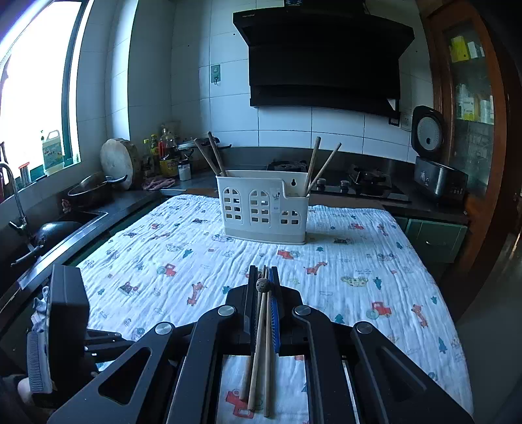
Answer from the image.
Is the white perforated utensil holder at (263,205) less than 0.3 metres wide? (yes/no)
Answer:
Yes.
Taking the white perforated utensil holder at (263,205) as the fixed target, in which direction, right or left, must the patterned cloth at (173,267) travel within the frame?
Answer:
Right.
